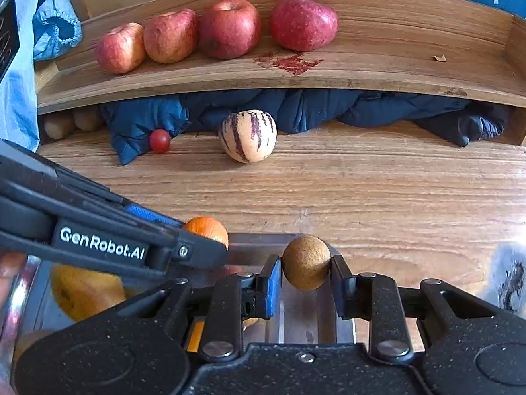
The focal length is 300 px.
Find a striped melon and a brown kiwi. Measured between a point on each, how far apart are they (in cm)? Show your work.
Striped melon: at (247, 135), depth ≈ 23.9 cm
Brown kiwi: at (306, 261), depth ≈ 13.5 cm
Gap across the image ≈ 9.1 cm
Depth gap = 23.9 − 13.5 = 10.4 cm
Total distance = √(gap across the image² + depth gap²) = √(9.1² + 10.4²) = 13.8 cm
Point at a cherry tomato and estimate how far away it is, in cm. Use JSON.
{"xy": [160, 141], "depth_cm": 27.8}
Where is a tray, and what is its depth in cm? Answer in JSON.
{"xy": [255, 240], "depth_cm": 20.3}
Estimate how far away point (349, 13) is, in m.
0.29
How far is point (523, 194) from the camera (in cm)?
24.0
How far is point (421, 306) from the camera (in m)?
0.09
